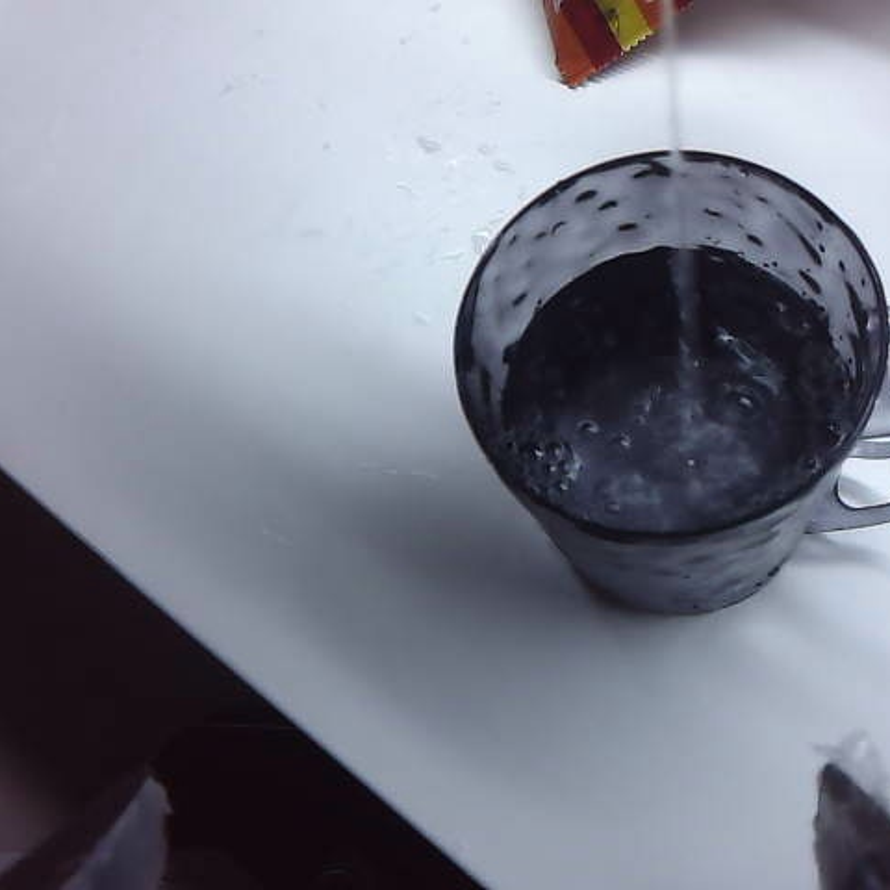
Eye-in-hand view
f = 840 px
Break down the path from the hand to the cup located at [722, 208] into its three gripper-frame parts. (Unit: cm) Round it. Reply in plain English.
Roughly 4 centimeters right, 3 centimeters up and 11 centimeters forward.
